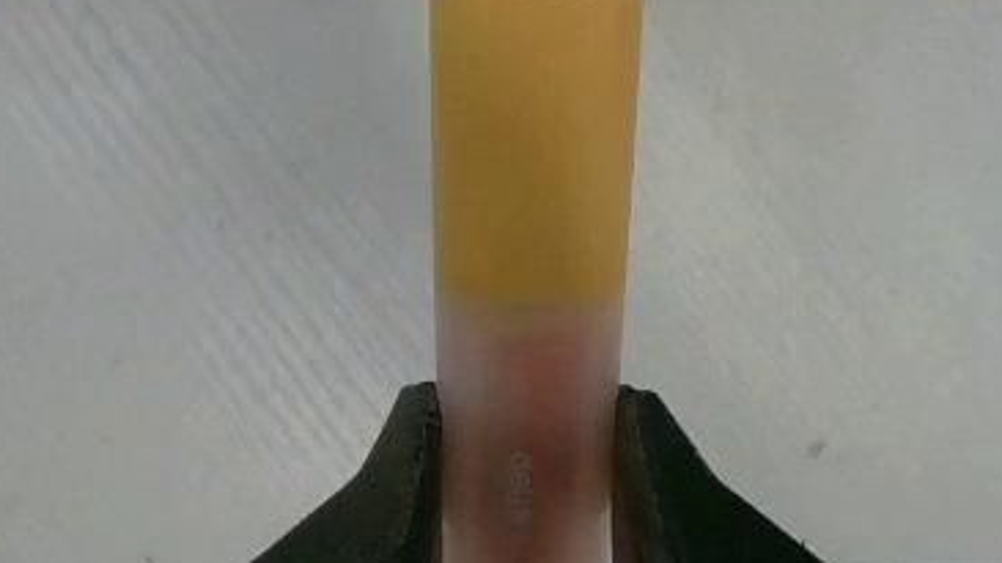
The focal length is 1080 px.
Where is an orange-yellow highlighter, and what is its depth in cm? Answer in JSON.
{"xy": [536, 9], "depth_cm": 11.3}
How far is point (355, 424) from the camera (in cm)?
26.5
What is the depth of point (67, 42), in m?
0.255
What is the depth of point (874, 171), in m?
0.262
